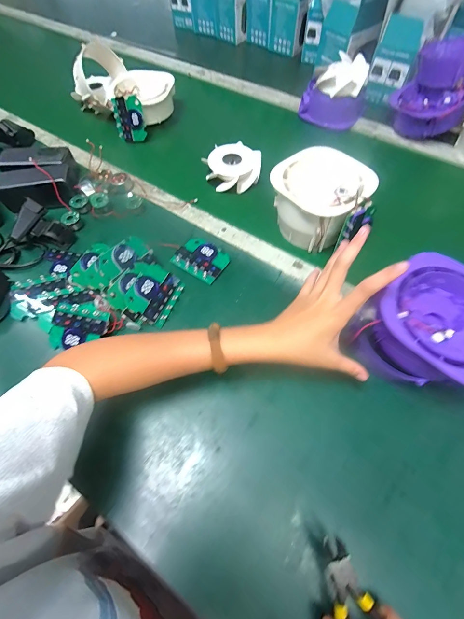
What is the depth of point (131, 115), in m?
0.63
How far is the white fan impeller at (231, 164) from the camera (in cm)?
58.4
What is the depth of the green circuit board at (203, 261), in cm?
47.9
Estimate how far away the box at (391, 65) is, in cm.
63.8
